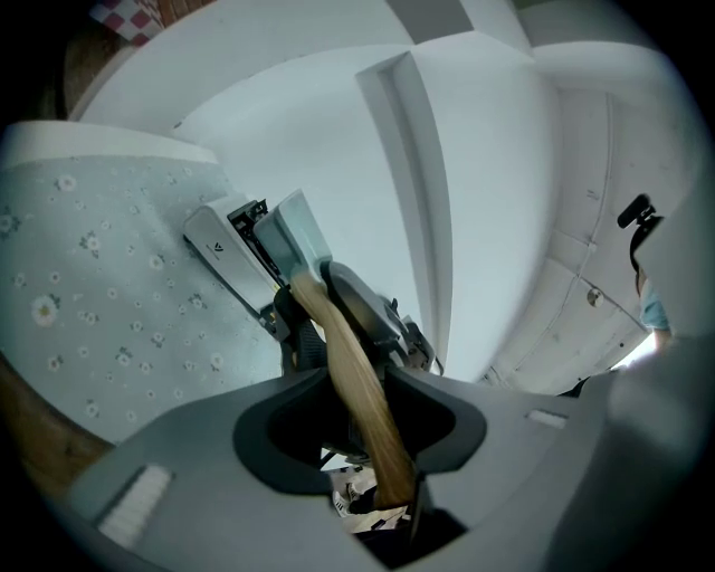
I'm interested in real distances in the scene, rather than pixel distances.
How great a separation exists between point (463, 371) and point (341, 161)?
2.975m

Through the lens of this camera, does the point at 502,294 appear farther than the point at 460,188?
Yes

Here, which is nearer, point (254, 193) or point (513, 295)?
point (254, 193)

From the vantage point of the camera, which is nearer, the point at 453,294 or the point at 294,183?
the point at 294,183

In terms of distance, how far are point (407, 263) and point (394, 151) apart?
548 mm

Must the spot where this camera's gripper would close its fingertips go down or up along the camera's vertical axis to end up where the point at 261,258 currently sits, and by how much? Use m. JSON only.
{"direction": "up", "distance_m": 0.102}

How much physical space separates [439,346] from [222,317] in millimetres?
1802

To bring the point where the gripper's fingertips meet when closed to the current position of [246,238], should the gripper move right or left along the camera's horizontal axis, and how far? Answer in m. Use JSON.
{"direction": "left", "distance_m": 0.193}

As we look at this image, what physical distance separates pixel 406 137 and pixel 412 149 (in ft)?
0.182

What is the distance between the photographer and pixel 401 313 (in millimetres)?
1111

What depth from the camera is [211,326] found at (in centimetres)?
19.1

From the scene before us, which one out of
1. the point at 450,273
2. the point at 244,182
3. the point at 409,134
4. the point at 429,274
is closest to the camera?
the point at 244,182

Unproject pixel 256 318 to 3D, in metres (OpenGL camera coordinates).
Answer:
(-0.198, -0.067, -0.305)

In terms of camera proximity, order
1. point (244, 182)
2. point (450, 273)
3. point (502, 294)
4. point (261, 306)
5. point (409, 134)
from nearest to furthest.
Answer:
point (261, 306) < point (244, 182) < point (409, 134) < point (450, 273) < point (502, 294)

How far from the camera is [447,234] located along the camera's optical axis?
71.9 cm

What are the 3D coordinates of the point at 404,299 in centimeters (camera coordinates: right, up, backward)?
(31.5, -9.2, -105.1)

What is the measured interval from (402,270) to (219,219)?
0.858m

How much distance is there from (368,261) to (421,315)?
0.674 m

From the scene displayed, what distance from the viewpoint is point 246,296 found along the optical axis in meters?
0.268

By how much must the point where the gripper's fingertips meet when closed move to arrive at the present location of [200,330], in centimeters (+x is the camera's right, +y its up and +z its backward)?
(-20.9, -0.5, -5.9)

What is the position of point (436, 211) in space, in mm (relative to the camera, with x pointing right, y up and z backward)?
(377, 347, -709)

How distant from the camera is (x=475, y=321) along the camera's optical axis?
128.0 cm

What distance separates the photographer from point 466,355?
5.716ft

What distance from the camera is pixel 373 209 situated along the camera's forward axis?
68.5 cm

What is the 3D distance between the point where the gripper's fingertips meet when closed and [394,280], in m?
0.860

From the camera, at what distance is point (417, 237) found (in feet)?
2.711

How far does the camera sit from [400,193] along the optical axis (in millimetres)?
679
